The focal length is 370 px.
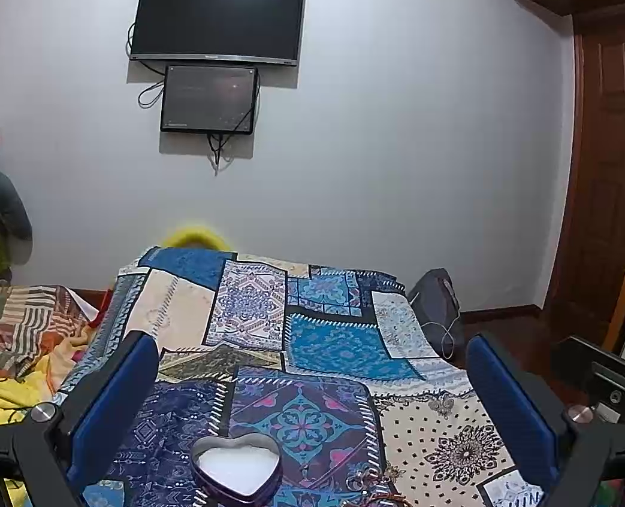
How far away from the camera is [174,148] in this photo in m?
1.468

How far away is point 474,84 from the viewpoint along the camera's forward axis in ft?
5.366

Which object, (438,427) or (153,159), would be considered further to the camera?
(153,159)

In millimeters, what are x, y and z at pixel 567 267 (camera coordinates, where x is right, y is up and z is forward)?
(1552, -109, 1854)

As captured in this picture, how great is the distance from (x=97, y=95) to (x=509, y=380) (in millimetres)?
1747

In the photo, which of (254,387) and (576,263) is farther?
(576,263)

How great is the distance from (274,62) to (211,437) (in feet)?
4.662

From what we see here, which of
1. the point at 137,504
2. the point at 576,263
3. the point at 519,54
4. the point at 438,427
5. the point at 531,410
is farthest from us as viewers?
the point at 576,263

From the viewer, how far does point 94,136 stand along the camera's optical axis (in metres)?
1.368

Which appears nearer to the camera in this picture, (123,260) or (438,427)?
(438,427)

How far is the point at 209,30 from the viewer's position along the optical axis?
50.28 inches

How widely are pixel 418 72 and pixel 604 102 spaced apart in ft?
3.833

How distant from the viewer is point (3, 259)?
131.5 cm

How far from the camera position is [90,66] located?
1.270 metres

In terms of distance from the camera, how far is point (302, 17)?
1343 millimetres

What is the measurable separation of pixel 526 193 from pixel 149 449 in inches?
85.71

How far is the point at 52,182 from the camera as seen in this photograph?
4.522 feet

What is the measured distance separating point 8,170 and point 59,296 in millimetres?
942

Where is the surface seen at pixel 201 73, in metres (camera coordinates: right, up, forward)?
(-0.458, 0.728, 1.327)

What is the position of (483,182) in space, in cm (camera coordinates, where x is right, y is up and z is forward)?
(92.2, 36.9, 180.3)

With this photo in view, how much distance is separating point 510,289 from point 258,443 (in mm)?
2128

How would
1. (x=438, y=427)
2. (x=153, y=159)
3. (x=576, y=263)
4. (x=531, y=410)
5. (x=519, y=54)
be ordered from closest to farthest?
(x=531, y=410) → (x=438, y=427) → (x=153, y=159) → (x=519, y=54) → (x=576, y=263)

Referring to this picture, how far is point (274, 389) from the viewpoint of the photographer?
1.631 feet
